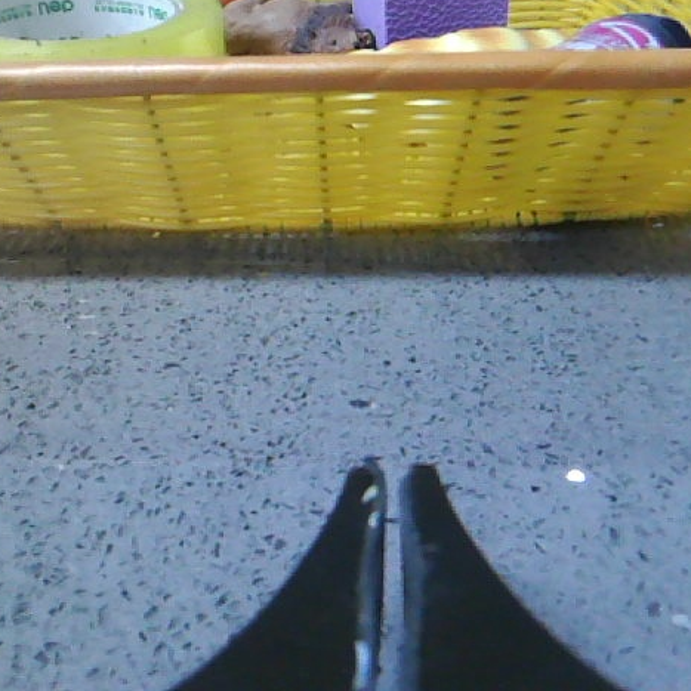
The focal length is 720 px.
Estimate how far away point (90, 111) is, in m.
0.20
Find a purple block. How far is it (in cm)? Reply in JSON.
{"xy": [395, 9], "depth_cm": 32.0}
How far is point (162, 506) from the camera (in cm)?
16.9
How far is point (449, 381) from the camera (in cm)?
20.4
